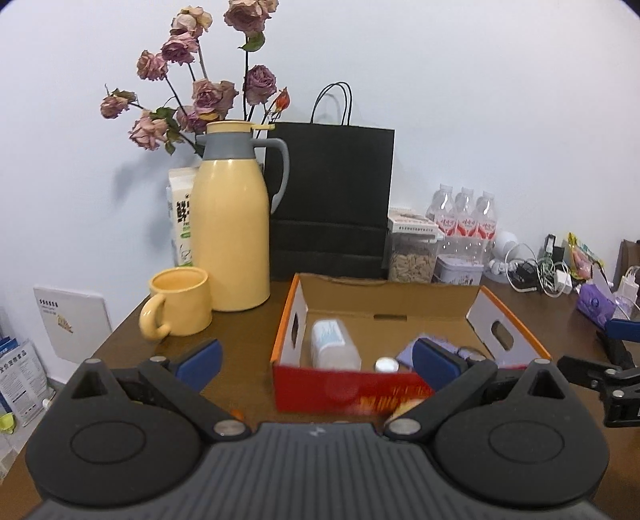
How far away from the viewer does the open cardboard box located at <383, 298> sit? Roughly 489 mm.
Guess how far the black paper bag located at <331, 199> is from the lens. It's 584 mm away.
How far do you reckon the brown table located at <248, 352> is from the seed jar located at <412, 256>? Approximately 387 mm.
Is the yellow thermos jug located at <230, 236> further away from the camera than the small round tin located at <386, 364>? yes
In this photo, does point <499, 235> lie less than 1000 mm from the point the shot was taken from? yes
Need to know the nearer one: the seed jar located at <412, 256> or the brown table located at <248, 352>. The brown table, I think.
